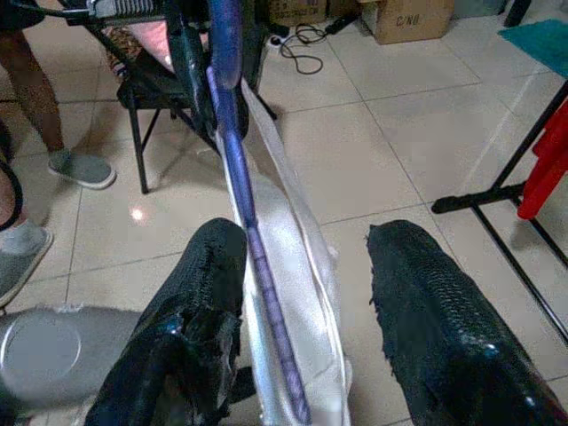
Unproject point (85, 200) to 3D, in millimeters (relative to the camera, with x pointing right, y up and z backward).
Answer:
(-674, 28, -1202)

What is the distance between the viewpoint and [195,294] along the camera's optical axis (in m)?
0.067

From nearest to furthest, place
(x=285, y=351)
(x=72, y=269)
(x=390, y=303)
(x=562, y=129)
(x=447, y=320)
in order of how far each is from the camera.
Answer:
(x=447, y=320), (x=390, y=303), (x=285, y=351), (x=562, y=129), (x=72, y=269)

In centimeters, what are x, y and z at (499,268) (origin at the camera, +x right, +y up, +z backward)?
(58.8, -16.5, -96.7)

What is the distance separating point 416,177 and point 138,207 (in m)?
0.928

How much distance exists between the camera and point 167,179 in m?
1.243

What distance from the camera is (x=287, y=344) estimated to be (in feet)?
0.518

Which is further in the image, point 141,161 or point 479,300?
point 141,161

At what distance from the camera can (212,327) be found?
0.216 ft

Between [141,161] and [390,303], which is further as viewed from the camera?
[141,161]

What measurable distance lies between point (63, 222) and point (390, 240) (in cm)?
129.7

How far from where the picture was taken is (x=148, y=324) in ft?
0.209

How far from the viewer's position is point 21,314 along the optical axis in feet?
1.012

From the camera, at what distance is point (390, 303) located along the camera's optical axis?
8.3 cm

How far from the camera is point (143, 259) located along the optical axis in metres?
1.056

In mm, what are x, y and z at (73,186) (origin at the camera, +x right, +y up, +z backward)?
(-738, 75, -1238)

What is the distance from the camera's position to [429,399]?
0.065 metres

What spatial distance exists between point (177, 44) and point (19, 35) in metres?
1.086

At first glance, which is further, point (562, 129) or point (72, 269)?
point (72, 269)

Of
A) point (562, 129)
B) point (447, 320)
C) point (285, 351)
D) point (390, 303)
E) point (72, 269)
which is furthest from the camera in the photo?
point (72, 269)

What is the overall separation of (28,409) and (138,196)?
0.975 m

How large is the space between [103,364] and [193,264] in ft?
1.033

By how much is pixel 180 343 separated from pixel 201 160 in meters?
1.278
